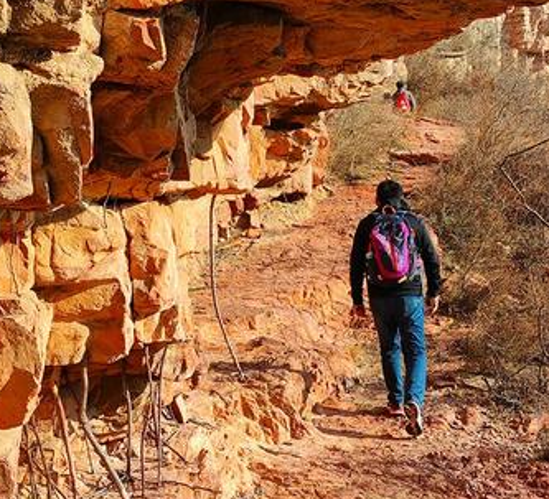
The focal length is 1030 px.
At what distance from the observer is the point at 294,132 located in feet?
30.2

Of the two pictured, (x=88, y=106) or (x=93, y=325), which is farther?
(x=93, y=325)

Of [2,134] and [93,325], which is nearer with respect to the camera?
[2,134]

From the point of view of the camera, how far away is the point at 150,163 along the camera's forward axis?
15.7ft

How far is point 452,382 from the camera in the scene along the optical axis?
7713 mm

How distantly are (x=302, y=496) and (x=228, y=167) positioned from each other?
6.26 ft

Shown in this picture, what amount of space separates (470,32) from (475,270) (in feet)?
29.6

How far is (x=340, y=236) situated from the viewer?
32.8ft

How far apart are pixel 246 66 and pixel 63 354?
164cm

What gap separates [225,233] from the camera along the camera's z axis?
934cm

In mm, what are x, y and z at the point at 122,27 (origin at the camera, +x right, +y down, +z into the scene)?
(-583, -856, 3936)

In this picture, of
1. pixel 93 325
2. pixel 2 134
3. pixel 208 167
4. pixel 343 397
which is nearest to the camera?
pixel 2 134

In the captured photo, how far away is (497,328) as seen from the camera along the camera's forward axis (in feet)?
26.4

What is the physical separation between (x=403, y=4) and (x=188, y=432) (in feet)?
8.37

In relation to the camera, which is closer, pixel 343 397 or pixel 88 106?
pixel 88 106

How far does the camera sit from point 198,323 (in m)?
7.31

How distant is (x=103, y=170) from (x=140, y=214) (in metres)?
0.68

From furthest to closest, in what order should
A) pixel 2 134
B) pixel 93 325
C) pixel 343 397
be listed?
pixel 343 397
pixel 93 325
pixel 2 134

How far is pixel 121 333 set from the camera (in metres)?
4.91

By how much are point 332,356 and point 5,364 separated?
4213 mm

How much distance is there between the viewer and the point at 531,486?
585 cm

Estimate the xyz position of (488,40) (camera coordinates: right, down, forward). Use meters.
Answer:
(3.82, -3.73, 18.00)

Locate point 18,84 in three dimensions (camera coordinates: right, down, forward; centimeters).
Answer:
(-81, -52, 326)
